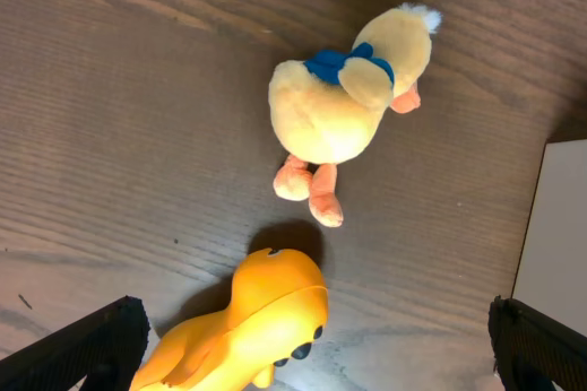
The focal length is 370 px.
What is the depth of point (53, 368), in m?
0.066
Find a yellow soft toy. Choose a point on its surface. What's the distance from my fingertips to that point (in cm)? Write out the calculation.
Where the fingertips would meet: at (311, 317), depth ≈ 9.5 cm
Yellow soft toy: at (333, 90), depth ≈ 20.7 cm
Ahead = object depth − fingertip depth = 20.7 − 9.5 = 11.2 cm
Right of the fingertips ≈ 1.1 cm
Down from the fingertips ≈ -8.9 cm
Straight-line distance = √(ahead² + right² + down²) = √(11.2² + 1.1² + (-8.9)²) = 14.3 cm
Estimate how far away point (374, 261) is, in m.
0.278
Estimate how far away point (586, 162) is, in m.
0.240
